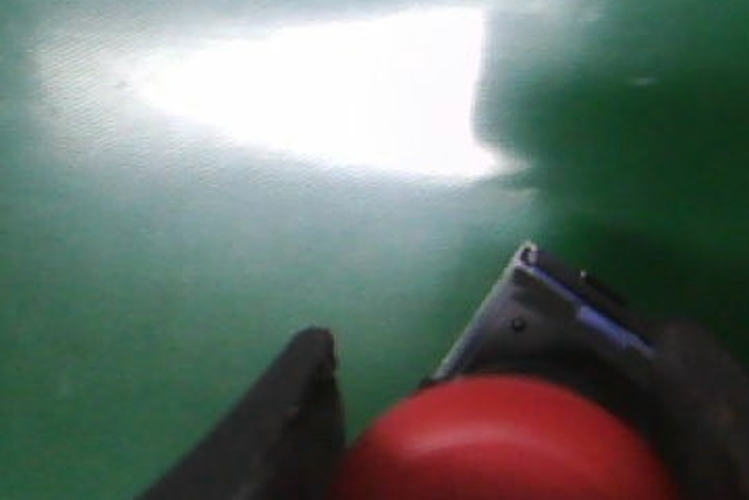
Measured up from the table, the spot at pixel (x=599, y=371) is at 88 millimeters.
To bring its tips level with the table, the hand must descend 86 millimeters.
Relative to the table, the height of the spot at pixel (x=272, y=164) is 0 millimeters.
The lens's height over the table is 202 millimeters.
